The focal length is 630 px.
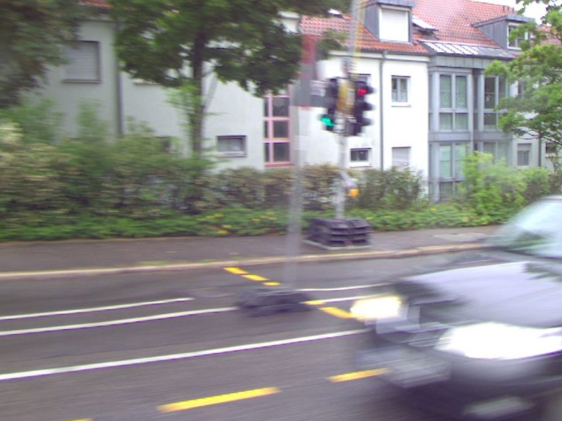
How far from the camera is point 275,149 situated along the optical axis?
24.2 metres

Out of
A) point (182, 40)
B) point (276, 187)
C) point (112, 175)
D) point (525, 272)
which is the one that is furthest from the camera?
point (276, 187)

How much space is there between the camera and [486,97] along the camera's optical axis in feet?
92.6

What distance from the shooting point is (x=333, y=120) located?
11187 millimetres

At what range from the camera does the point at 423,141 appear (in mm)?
25197

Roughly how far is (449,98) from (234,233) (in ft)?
51.9

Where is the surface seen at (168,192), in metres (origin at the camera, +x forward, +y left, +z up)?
(11.75, 2.06, 0.33)

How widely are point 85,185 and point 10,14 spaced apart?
3.12 meters

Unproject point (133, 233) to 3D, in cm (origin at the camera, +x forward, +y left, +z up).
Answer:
(1135, 261, -39)

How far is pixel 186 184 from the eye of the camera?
38.6 feet

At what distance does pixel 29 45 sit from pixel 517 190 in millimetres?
13188

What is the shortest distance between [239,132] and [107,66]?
14.8 feet

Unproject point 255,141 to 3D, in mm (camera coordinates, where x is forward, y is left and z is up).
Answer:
(20743, 827, 2195)

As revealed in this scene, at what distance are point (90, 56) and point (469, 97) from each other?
622 inches

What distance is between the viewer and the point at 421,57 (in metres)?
24.5

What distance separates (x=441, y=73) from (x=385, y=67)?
2774mm

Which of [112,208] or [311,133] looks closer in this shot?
[112,208]

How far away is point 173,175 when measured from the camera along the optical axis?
1155cm

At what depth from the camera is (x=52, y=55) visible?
36.1ft

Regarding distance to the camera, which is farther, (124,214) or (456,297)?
(124,214)

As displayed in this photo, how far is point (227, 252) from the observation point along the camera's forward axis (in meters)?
10.6

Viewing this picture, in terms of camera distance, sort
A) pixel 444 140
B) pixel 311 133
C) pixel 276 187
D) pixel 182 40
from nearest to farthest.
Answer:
pixel 182 40
pixel 276 187
pixel 311 133
pixel 444 140

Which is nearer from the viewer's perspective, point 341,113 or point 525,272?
point 525,272
